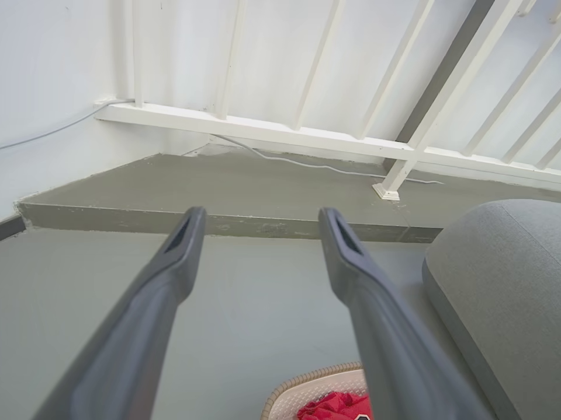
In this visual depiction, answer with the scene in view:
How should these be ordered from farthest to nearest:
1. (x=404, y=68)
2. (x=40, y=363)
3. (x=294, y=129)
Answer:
(x=404, y=68), (x=294, y=129), (x=40, y=363)

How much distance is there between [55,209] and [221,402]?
522mm

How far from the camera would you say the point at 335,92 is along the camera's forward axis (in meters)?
0.938

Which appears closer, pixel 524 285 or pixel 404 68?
pixel 524 285

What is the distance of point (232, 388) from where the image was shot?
501 millimetres

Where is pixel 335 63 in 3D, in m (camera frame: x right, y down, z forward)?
(0.165, -0.447, 0.868)

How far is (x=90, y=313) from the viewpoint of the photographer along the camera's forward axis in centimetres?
50.9

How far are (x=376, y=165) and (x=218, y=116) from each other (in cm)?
66.3

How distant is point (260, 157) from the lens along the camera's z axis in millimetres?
936

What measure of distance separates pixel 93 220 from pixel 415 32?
834 mm

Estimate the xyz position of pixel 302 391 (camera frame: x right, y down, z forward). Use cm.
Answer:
(3.3, 27.3, 43.7)

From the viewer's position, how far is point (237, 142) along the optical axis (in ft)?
2.967

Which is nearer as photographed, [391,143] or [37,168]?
[37,168]

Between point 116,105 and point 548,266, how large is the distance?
2.881 feet

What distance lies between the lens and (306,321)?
64.2cm

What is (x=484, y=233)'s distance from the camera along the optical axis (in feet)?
1.999

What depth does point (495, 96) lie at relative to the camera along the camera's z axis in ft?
2.930

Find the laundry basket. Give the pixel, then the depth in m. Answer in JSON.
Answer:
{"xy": [313, 389], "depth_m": 0.450}
